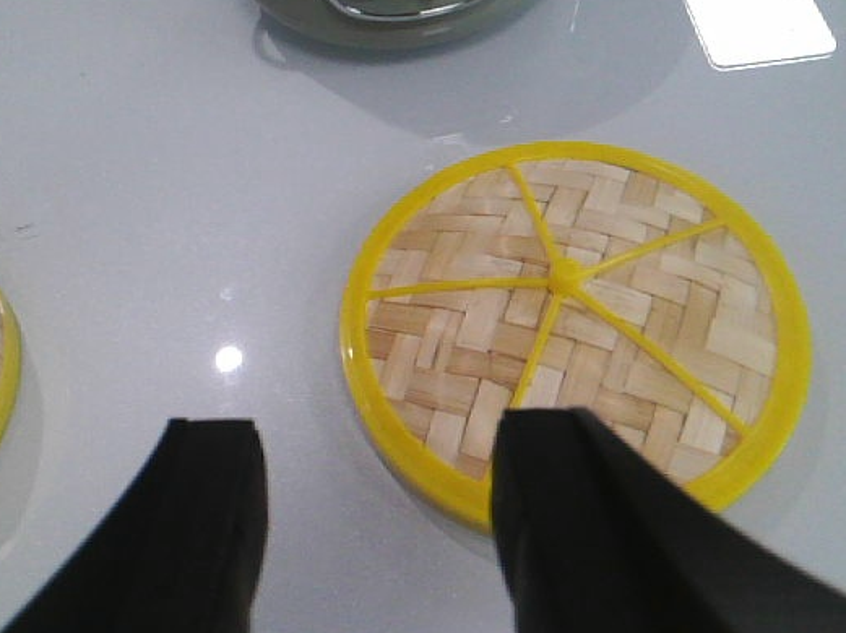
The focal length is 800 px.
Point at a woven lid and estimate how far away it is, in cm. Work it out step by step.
Location: (577, 314)
Endpoints: (342, 352), (806, 310)
Span in pixels = sqrt((806 - 342)^2 + (352 - 310)^2) = 466 px
Actual span: about 21.9 cm
Depth = focal length * actual span / span in pixels = 800 * 21.9 / 466 = 37.6 cm
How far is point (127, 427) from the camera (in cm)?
40.9
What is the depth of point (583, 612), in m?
0.08
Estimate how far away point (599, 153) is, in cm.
44.3
